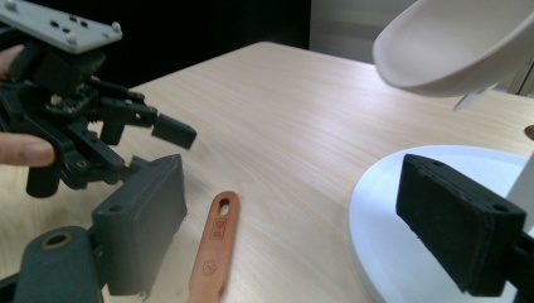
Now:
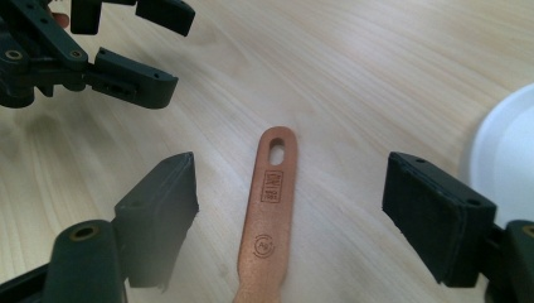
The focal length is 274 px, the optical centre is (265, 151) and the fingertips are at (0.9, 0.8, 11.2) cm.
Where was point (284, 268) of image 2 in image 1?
[222, 281]
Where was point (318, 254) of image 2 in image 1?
[249, 274]
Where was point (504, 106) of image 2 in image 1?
[373, 168]
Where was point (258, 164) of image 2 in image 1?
[210, 215]
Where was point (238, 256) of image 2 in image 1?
[190, 276]
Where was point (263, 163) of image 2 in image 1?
[214, 214]
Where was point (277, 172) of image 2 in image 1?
[223, 219]
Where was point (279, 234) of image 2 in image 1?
[221, 259]
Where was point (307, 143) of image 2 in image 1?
[247, 201]
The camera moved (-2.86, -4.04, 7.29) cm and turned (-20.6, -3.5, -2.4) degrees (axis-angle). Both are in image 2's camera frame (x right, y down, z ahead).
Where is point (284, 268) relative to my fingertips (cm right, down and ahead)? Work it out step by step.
Match in image 1: (222, 281)
Lens distortion: small
With the camera's turn undone = (222, 281) rotated by (20.6, 3.5, 2.4) degrees = (239, 172)
Shift in y = 172 - 268 = -96 px
Pixels from centre = 172 - 151 = 21 px
Depth = (focal length * move down - pixels from centre * move ahead) / shift = (274 * (-4.04) - 21 * 7.29) / (-96) = (-1106.96 - 153.09) / (-96) = -1260.05 / (-96) = 13.1 cm
Right of the camera = (x - centre x) * depth / focal length = (284 - 265) * 13.1 / 274 = 0.9 cm
Down from the camera = (y - centre y) * depth / focal length = (268 - 151) * 13.1 / 274 = 5.6 cm
From the fingertips = (right, down, depth) - fingertips = (0.9, 5.6, 13.1) - (0.9, 0.8, 11.2) = (0.0, 4.8, 1.9) cm
Between the fingers? no
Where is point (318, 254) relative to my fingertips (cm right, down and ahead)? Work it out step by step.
Match in image 1: (249, 274)
Lens distortion: small
With the camera's turn undone = (249, 274) rotated by (20.6, 3.5, 2.4) degrees = (264, 168)
Shift in y = 168 - 254 = -86 px
Pixels from centre = 168 - 151 = 17 px
Depth = (focal length * move down - pixels from centre * move ahead) / shift = (274 * (-4.04) - 17 * 7.29) / (-86) = (-1106.96 - 123.93) / (-86) = -1230.89 / (-86) = 14.3 cm
Right of the camera = (x - centre x) * depth / focal length = (318 - 265) * 14.3 / 274 = 2.8 cm
Down from the camera = (y - centre y) * depth / focal length = (254 - 151) * 14.3 / 274 = 5.4 cm
From the fingertips = (right, down, depth) - fingertips = (2.8, 5.4, 14.3) - (0.9, 0.8, 11.2) = (1.9, 4.6, 3.1) cm
Between the fingers? no
